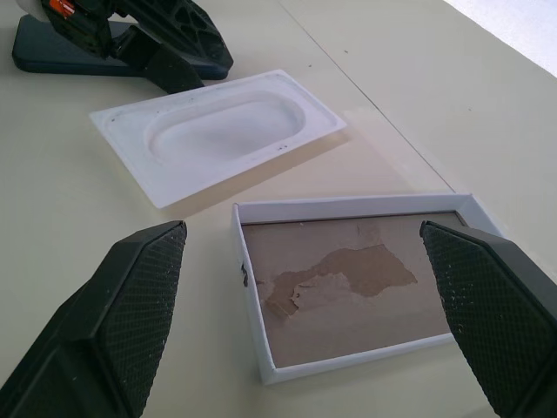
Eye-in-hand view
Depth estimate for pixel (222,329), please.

16.6 cm, roughly.

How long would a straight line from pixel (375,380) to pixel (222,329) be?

It comes to 7.8 cm.

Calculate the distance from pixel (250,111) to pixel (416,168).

Somewhere around 15.1 cm.

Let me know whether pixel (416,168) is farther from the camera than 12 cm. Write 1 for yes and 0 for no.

1

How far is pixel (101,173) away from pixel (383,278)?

Best guess: 18.6 cm.

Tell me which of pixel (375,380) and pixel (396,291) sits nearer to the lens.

pixel (375,380)

